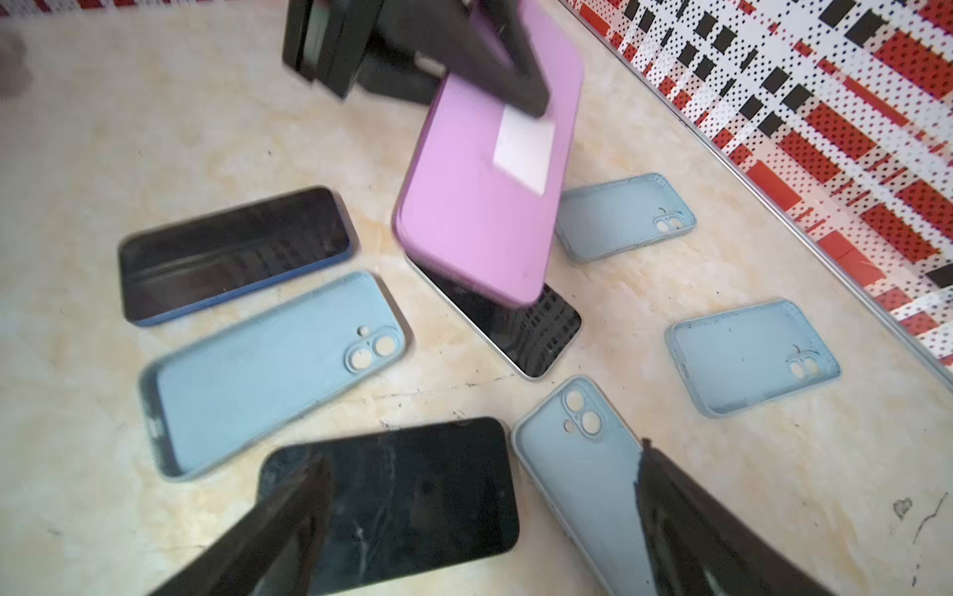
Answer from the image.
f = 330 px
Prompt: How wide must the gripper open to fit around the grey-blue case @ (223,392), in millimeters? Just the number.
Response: 74

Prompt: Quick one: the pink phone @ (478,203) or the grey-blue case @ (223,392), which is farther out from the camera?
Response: grey-blue case

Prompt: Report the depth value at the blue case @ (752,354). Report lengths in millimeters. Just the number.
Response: 291

